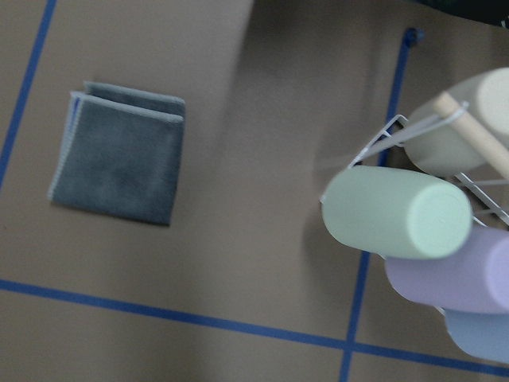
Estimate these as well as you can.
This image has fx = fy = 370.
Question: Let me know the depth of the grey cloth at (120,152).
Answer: 15.3 in

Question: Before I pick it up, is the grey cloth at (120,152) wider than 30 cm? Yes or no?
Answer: No

